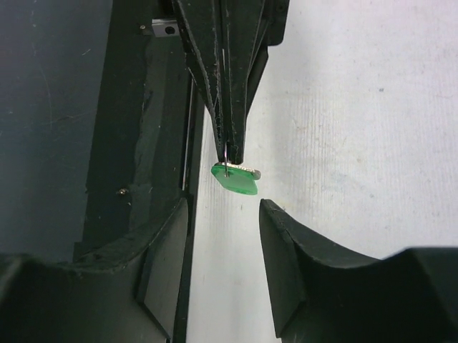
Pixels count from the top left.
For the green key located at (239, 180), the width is 1 in.
